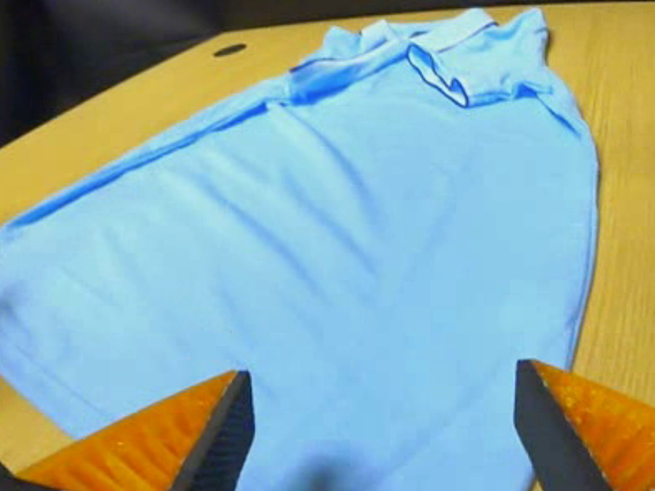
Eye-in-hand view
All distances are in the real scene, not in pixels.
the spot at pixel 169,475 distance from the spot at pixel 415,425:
108 millimetres
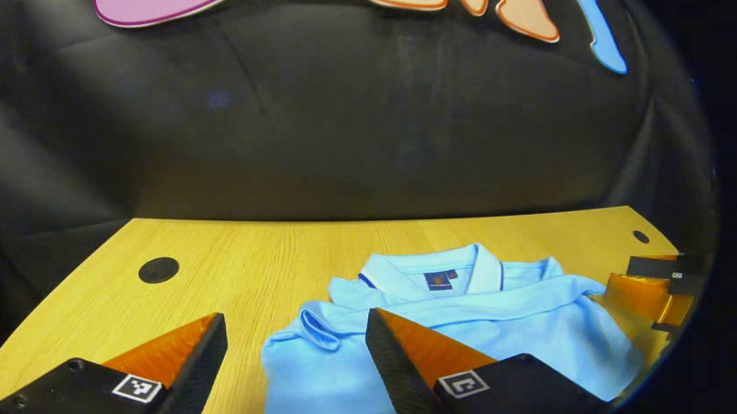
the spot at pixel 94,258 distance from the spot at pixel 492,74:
614 millimetres
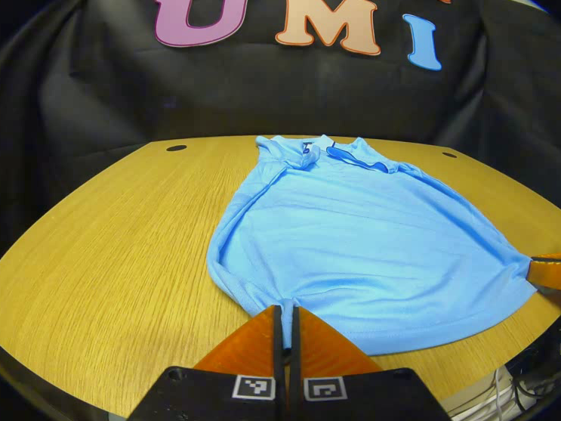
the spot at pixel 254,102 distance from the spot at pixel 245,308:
653 millimetres
